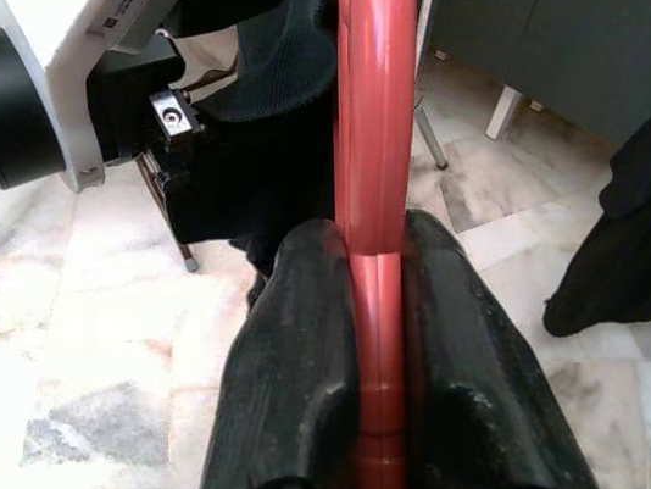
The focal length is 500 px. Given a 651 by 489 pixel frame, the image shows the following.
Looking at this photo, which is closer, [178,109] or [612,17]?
[178,109]

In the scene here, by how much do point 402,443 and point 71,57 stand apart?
0.396 ft

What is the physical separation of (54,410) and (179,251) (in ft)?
1.337

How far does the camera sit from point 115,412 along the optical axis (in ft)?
2.844

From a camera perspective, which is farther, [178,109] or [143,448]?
[143,448]

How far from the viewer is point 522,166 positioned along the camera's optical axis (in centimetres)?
135.3

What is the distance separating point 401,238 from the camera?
7.5 centimetres

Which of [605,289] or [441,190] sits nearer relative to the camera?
[605,289]

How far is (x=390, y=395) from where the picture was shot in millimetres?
68

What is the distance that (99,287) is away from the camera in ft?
3.424

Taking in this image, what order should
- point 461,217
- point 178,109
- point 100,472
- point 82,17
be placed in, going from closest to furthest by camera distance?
point 82,17, point 178,109, point 100,472, point 461,217

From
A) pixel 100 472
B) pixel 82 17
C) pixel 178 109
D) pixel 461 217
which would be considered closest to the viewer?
pixel 82 17

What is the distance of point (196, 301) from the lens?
1.026 m

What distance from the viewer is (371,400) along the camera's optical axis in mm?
68

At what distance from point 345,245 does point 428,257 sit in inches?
0.53

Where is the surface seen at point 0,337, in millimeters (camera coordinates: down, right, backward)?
(185, -648, -958)

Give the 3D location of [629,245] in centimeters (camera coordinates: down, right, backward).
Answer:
(0.2, 44.4, -72.0)

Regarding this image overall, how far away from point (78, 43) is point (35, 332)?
101.9 centimetres

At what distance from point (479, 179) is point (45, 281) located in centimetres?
107.9

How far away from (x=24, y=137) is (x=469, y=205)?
47.08 inches

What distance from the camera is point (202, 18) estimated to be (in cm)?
16.6

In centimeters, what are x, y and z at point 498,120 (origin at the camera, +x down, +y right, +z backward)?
(-35.5, 49.2, -141.3)

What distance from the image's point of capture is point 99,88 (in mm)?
142
